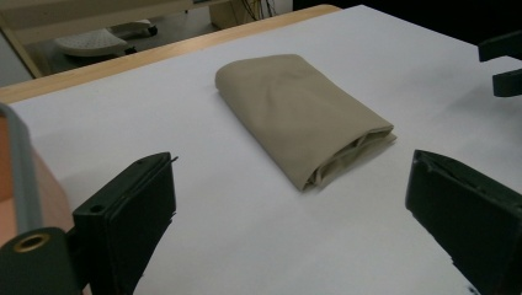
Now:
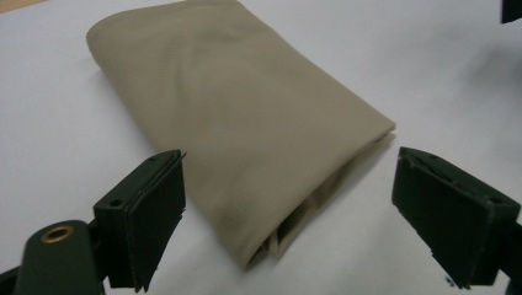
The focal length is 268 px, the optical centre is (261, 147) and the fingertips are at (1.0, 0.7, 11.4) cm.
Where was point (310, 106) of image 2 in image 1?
[340, 111]
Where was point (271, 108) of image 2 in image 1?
[318, 112]
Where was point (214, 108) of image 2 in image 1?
[288, 111]
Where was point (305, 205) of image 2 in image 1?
[336, 163]
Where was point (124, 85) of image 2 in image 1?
[237, 98]
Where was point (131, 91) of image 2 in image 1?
[241, 101]
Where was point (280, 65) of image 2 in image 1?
[324, 91]
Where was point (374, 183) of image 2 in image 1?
[383, 163]
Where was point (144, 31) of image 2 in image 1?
[249, 71]
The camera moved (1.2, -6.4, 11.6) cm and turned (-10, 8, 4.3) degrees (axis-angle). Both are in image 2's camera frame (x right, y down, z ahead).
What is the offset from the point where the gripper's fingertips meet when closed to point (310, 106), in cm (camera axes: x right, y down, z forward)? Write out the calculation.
Match in image 1: (340, 111)
Lens distortion: small
Without the rotation = (340, 111) rotated by (10, -8, -4.3) degrees = (298, 59)
Disparity in y = 59 - 106 = -47 px
Pixels from centre = 59 - 147 = -88 px
Depth = (focal length × move down - pixels from centre × move ahead) / disparity = (268 × (-6.4) - (-88) × 11.6) / (-47) = (-1715.2 - (-1020.8)) / (-47) = -694.4 / (-47) = 14.8 cm
Right of the camera = (x - centre x) × depth / focal length = (310 - 261) × 14.8 / 268 = 2.7 cm
Down from the camera = (y - centre y) × depth / focal length = (106 - 147) × 14.8 / 268 = -2.3 cm
Offset = (right, down, depth) - fingertips = (2.7, -2.3, 14.8) - (1.0, 0.7, 11.4) = (1.7, -3.0, 3.4) cm
Between the fingers? no
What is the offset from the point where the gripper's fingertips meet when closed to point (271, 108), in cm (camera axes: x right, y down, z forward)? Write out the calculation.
Match in image 1: (318, 112)
Lens distortion: small
Without the rotation = (318, 112) rotated by (10, -8, -4.3) degrees = (277, 61)
Disparity in y = 61 - 108 = -47 px
Pixels from centre = 61 - 147 = -86 px
Depth = (focal length × move down - pixels from centre × move ahead) / disparity = (268 × (-6.4) - (-86) × 11.6) / (-47) = (-1715.2 - (-997.6)) / (-47) = -717.6 / (-47) = 15.3 cm
Right of the camera = (x - centre x) × depth / focal length = (271 - 261) × 15.3 / 268 = 0.6 cm
Down from the camera = (y - centre y) × depth / focal length = (108 - 147) × 15.3 / 268 = -2.2 cm
Offset = (right, down, depth) - fingertips = (0.6, -2.2, 15.3) - (1.0, 0.7, 11.4) = (-0.4, -2.9, 3.9) cm
Between the fingers? no
